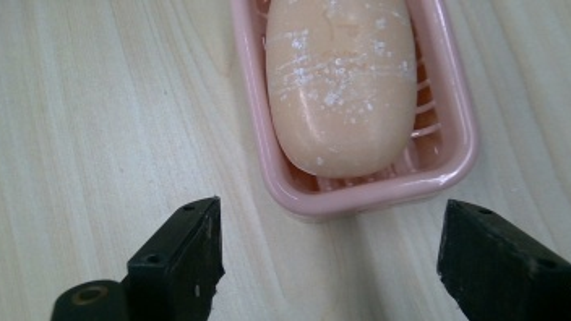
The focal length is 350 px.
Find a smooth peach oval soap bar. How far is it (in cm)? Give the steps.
Location: (341, 60)
Edge pixels: (268, 89), (416, 89)
Span in pixels = 416 - 268 = 148 px
Physical span ≈ 5.5 cm
Distance from the camera = focal length × physical span / span in pixels = 350 × 5.5 / 148 = 13.0 cm
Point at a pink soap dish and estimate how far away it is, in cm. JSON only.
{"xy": [433, 164], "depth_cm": 14.2}
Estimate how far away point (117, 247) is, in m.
0.173
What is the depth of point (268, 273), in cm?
16.5
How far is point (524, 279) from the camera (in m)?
0.066
